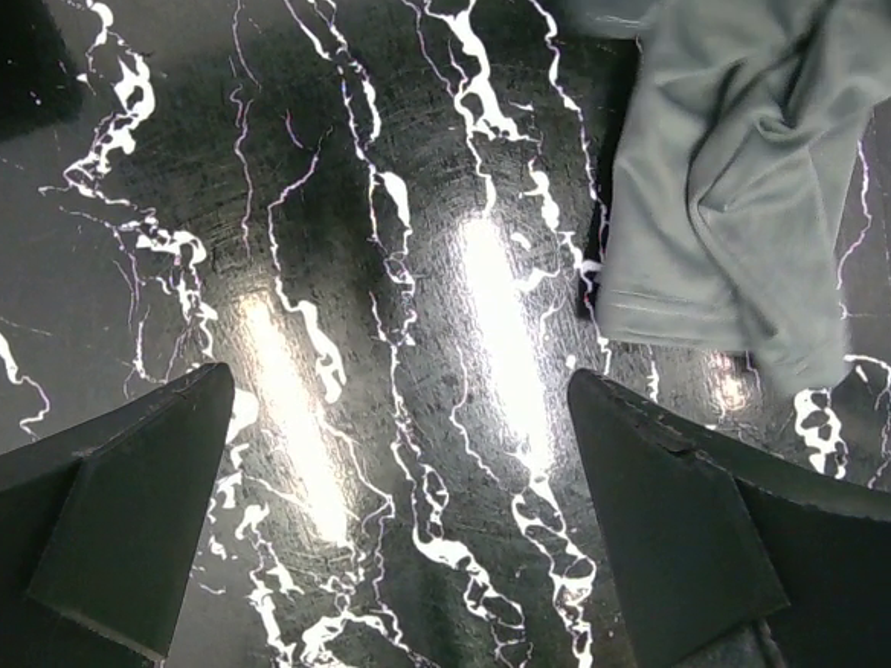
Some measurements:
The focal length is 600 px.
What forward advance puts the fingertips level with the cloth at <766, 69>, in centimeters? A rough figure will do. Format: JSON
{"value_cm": 18}
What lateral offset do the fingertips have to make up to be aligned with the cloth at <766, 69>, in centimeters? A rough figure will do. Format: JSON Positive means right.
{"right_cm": 17}
